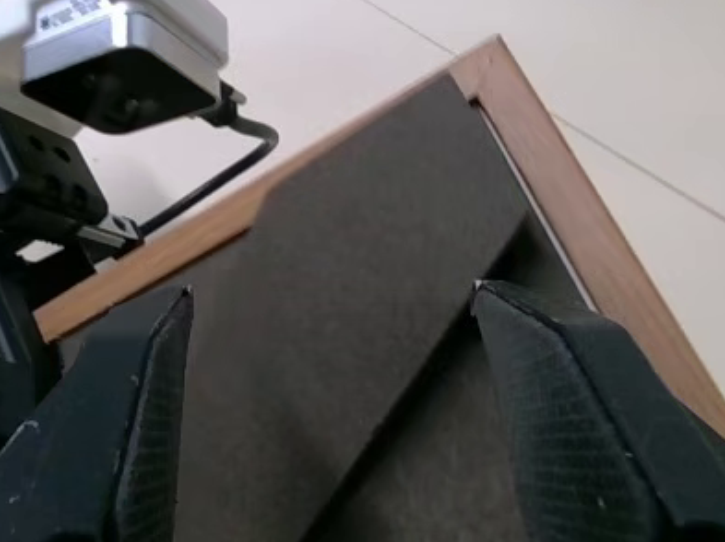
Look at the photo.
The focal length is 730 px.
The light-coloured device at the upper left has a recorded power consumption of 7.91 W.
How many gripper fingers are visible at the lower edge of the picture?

Two gripper fingers.

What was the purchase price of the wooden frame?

The price of the wooden frame cannot be determined from the photo.

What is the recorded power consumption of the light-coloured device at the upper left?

The recorded power consumption of the device is 7.91 W.

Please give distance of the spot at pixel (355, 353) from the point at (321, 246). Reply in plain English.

Between the spot at pixel (355, 353) and the point at (321, 246), the distance is 2.2 centimetres.

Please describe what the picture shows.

The picture shows dark gripper fingers over a wooden-edged frame with a dark, flat panel sitting at an angle inside it, on a pale surface, with a light-coloured device and a black cable at the upper left.

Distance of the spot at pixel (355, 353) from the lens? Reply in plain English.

From the lens, the spot at pixel (355, 353) is about 13.1 centimetres away.

